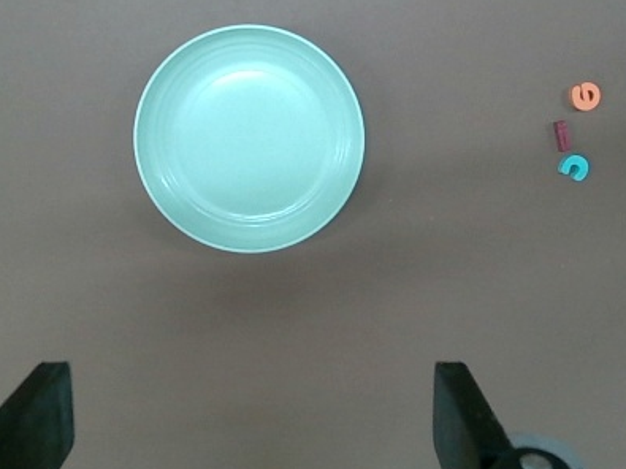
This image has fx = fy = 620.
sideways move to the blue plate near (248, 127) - 31 millimetres left
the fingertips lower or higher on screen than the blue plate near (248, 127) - lower
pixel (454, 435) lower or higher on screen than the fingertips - lower
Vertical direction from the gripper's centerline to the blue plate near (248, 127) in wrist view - up
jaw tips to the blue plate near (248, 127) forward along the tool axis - 389 millimetres
